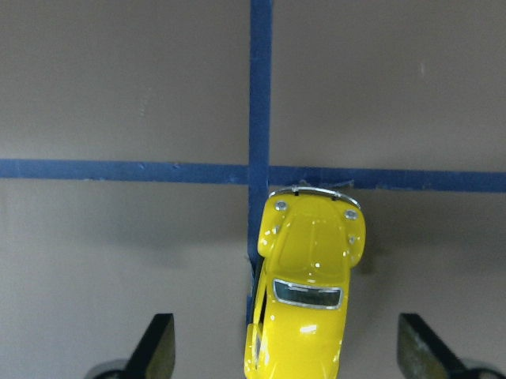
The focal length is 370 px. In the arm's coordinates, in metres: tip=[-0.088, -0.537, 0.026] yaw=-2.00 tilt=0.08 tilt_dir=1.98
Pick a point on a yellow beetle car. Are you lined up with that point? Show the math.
Yellow beetle car: pixel (308, 300)
Going straight down, the gripper lands at: (283, 322)
Offset right in the image ≈ 0.011 m
Offset up in the image ≈ 0.012 m
Image right, in the arm's axes = (cos(yaw), sin(yaw)) = (cos(-2.00), sin(-2.00)) = (-0.416, -0.909)
Image up, in the arm's axes = (-sin(yaw), cos(yaw)) = (0.909, -0.416)
Move = offset right · image right + offset up · image up = 0.011 · (-0.416, -0.909) + 0.012 · (0.909, -0.416) = (0.006, -0.015) m
New position = tip + move = (-0.088, -0.537) + (0.006, -0.015) = (-0.082, -0.552) m
Distance to move = √(0.006² + (-0.015)²) = 0.016 m
Lined up (within 0.02 m)? 0.016 < 0.02, so yes
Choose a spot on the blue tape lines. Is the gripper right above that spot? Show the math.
Blue tape lines: pixel (260, 95)
Going straight down, the gripper lands at: (283, 322)
Offset right in the image ≈ -0.009 m
Offset up in the image ≈ 0.099 m
Image right, in the arm's axes = (cos(yaw), sin(yaw)) = (cos(-2.00), sin(-2.00)) = (-0.416, -0.909)
Image up, in the arm's axes = (-sin(yaw), cos(yaw)) = (0.909, -0.416)
Move = offset right · image right + offset up · image up = -0.009 · (-0.416, -0.909) + 0.099 · (0.909, -0.416) = (0.094, -0.033) m
New position = tip + move = (-0.088, -0.537) + (0.094, -0.033) = (0.006, -0.570) m
Distance to move = √(0.094² + (-0.033)²) = 0.100 m
Lined up (within 0.02 m)? 0.100 ≥ 0.02, so no
